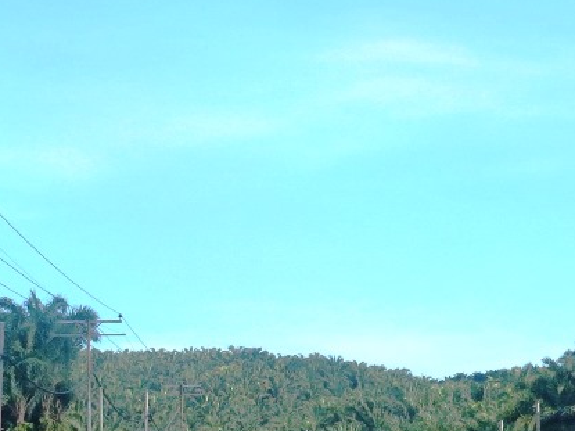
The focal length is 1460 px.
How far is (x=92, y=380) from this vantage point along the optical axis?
172 feet

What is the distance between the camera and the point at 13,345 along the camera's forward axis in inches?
2256

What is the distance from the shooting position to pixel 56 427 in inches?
2673

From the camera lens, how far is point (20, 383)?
195 ft
